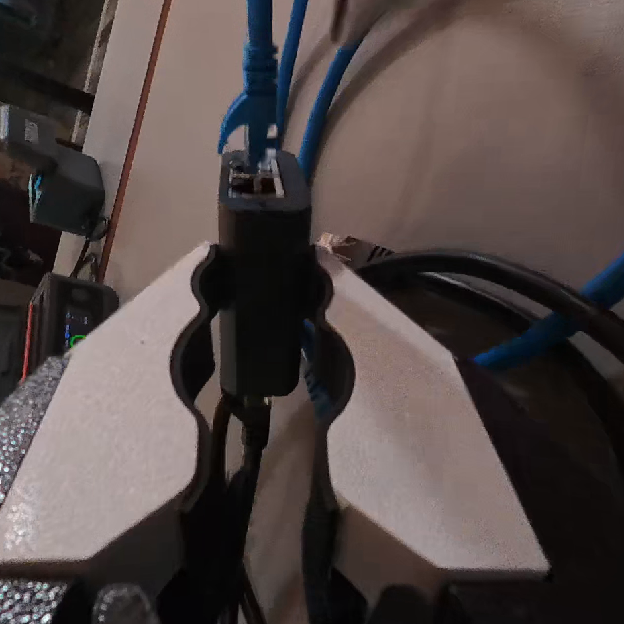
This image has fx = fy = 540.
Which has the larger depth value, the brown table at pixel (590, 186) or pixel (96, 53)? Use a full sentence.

Looking at the brown table at pixel (590, 186) and pixel (96, 53), the one further back is pixel (96, 53).

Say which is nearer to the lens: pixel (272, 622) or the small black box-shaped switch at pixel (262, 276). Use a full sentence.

Looking at pixel (272, 622) and the small black box-shaped switch at pixel (262, 276), the camera sits closer to the small black box-shaped switch at pixel (262, 276).

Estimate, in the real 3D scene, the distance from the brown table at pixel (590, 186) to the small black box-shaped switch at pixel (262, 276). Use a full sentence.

The distance from the brown table at pixel (590, 186) to the small black box-shaped switch at pixel (262, 276) is 7.8 cm.

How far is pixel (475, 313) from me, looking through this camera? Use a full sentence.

The distance from the camera to pixel (475, 313) is 14.7 cm.

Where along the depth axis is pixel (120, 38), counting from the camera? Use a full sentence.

Pixel (120, 38) is at a depth of 49.5 cm.

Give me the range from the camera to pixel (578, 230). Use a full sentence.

The camera depth at pixel (578, 230) is 13.2 cm.

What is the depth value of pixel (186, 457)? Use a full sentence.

Pixel (186, 457) sits 7.5 cm from the camera.

